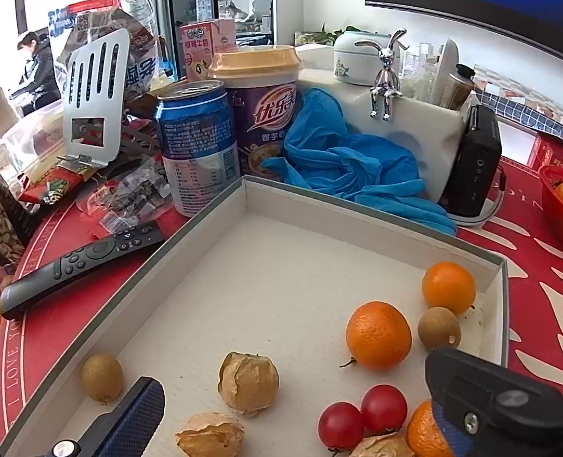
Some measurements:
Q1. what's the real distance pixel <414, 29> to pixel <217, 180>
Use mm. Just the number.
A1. 1819

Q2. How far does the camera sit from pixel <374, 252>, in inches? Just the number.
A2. 9.0

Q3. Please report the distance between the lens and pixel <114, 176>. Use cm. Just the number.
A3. 31.0

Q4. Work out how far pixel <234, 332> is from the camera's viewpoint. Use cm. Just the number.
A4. 17.8

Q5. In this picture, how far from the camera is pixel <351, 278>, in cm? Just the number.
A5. 21.0

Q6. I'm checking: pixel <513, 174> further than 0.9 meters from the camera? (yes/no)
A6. No

